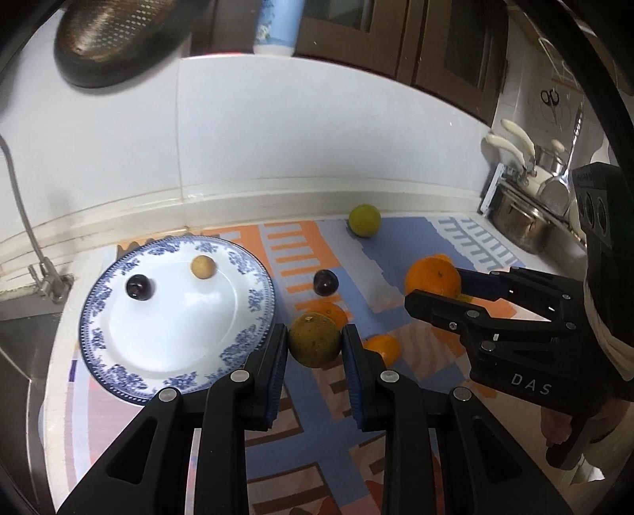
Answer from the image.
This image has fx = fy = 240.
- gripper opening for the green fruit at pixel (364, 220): 0.048 m
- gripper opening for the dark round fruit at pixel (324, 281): 0.026 m
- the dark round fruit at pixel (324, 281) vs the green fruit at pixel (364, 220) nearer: The dark round fruit
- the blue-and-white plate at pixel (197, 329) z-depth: 0.201 m
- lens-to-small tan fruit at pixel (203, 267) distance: 0.238 m
